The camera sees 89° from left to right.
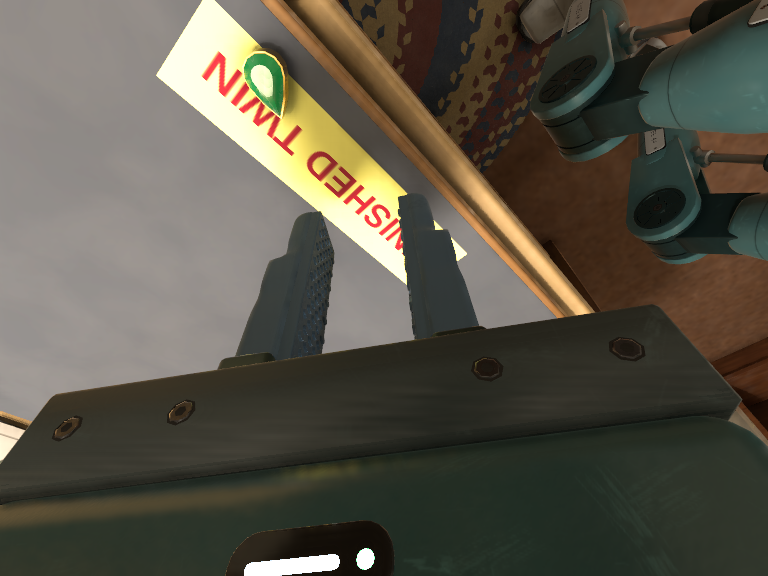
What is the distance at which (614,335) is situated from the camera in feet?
0.20

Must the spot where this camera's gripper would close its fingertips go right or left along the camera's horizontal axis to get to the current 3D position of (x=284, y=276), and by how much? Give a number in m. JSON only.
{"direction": "left", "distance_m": 0.022}

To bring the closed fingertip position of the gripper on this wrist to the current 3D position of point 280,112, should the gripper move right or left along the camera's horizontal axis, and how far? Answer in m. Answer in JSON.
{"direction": "left", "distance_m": 0.032}

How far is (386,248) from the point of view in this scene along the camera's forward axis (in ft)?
0.65

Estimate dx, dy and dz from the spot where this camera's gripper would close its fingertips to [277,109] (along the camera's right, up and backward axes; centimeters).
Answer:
(-3.3, 4.3, 0.4)

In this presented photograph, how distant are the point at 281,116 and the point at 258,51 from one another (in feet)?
0.07

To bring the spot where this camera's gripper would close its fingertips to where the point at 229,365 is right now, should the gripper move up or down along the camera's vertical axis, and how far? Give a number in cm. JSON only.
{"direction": "down", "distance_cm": 4.1}

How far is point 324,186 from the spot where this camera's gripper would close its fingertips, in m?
0.04

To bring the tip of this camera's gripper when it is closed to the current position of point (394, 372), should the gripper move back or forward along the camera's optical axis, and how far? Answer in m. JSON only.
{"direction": "back", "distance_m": 0.088}

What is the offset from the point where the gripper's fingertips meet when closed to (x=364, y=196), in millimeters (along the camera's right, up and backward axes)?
(-2, 18, -30)

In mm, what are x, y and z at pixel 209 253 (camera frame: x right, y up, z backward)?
(-89, 18, -197)

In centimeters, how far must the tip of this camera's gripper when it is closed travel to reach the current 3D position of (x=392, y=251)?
5.1

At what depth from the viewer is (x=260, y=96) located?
0.14 metres

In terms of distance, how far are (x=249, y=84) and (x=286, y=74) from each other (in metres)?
0.01

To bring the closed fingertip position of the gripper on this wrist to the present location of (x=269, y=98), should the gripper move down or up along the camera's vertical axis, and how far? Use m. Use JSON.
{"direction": "up", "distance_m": 0.046}

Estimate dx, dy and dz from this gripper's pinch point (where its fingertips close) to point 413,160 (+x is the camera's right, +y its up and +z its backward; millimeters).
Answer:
(21, 32, -21)

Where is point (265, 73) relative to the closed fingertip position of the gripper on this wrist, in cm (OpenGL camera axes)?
(-3.4, 5.2, 1.3)

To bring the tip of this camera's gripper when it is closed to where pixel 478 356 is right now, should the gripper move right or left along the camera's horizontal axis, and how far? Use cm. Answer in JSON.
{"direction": "right", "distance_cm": 2.3}

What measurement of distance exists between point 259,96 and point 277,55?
16mm

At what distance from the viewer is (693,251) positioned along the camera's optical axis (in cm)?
61.2
